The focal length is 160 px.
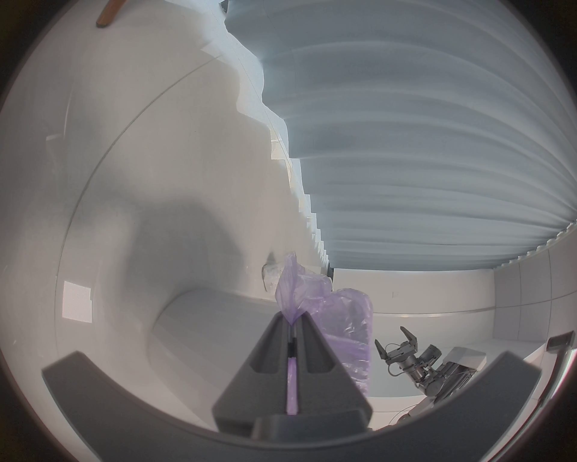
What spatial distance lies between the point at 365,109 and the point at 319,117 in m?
0.134

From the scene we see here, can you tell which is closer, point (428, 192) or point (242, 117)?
point (242, 117)

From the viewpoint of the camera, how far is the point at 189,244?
0.703 ft

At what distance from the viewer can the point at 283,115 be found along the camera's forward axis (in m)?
0.405

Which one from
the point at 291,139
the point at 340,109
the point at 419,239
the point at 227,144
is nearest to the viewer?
the point at 227,144

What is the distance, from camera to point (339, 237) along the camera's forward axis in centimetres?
110.4

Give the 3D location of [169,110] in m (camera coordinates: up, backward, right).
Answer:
(0.169, -0.148, -0.166)

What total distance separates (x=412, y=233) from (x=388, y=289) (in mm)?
1302

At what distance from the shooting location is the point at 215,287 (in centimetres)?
26.5

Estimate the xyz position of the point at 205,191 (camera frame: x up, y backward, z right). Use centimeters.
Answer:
(6.8, -23.8, -14.0)

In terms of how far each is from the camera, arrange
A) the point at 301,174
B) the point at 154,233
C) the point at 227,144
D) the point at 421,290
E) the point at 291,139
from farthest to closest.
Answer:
1. the point at 421,290
2. the point at 301,174
3. the point at 291,139
4. the point at 227,144
5. the point at 154,233

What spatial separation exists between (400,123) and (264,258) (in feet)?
1.858

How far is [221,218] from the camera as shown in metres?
0.281

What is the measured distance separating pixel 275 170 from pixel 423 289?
232.0 centimetres

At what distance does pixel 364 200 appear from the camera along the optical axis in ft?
2.294

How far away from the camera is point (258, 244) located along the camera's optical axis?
1.358ft

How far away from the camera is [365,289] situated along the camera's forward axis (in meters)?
1.886

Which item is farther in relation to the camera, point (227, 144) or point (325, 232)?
point (325, 232)

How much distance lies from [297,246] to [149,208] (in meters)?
0.664

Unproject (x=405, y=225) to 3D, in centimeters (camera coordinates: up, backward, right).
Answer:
(4.0, -78.3, 68.0)

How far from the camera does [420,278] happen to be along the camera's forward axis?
163.2 cm

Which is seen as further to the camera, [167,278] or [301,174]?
[301,174]

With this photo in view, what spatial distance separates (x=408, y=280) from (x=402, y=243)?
1.174m
